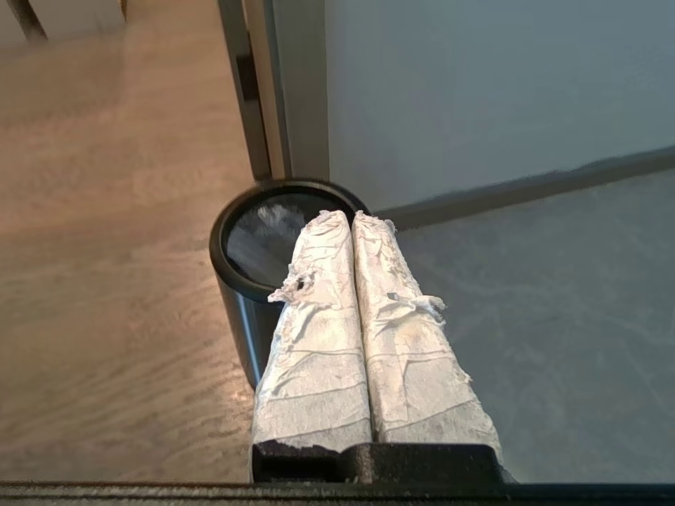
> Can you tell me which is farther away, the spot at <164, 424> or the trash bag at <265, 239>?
The spot at <164, 424> sits farther back.
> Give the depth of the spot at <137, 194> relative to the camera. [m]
It's 1.097 m away.
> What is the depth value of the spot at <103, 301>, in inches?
The camera is 35.4 in from the spot at <103, 301>.
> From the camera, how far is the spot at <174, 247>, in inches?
Approximately 38.8 in.
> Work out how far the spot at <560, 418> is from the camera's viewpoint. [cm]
Approximately 75.5 cm.
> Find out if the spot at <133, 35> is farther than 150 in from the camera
no
